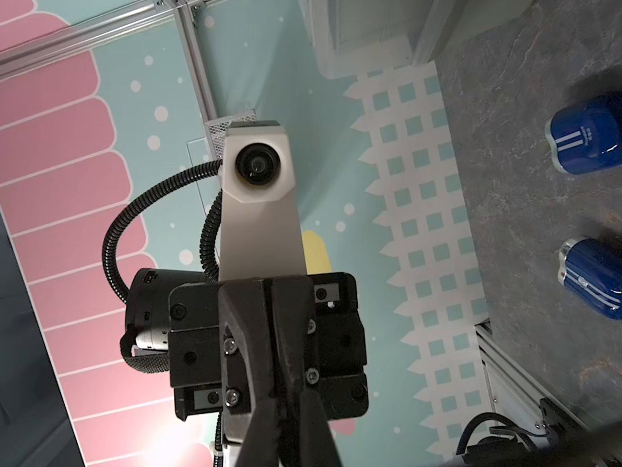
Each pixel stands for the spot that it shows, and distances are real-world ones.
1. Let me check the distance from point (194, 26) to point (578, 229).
Going straight from point (194, 26) to point (578, 229) covers 26.7 in.
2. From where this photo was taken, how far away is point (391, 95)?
Looking through the camera, point (391, 95) is about 27.2 in away.
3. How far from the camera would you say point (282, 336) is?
The camera's distance to point (282, 336) comes out to 5.5 in.
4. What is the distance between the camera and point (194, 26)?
In this image, the depth of point (194, 26) is roughly 25.8 in.
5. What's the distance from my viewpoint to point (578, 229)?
The scene depth at point (578, 229) is 15.1 in.
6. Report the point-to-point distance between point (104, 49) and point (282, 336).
In the real scene, point (104, 49) and point (282, 336) are separated by 30.7 in, point to point.
